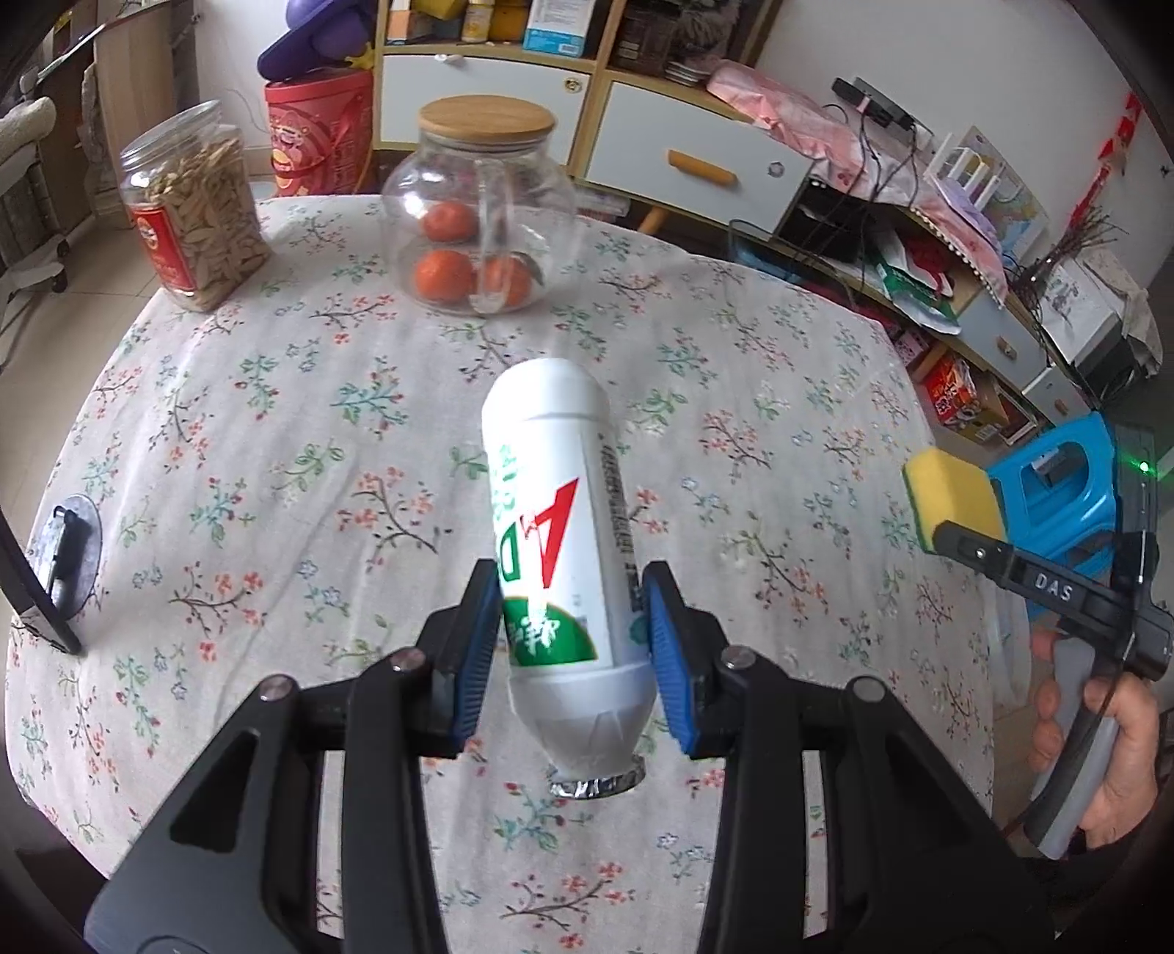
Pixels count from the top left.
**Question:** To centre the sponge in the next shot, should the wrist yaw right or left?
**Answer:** Right.

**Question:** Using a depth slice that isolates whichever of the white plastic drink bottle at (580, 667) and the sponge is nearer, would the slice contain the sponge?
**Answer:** No.

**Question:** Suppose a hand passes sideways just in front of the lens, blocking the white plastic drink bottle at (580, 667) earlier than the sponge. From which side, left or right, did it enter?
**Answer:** Left.

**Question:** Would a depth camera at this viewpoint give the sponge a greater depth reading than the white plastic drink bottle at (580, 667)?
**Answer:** Yes.

